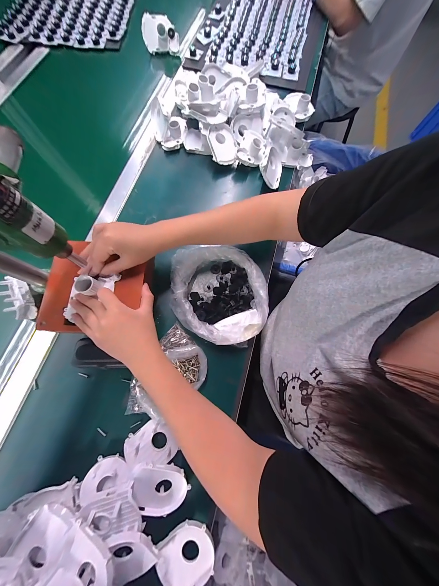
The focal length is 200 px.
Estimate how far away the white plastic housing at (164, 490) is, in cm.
27.6
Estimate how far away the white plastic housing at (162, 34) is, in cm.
56.4
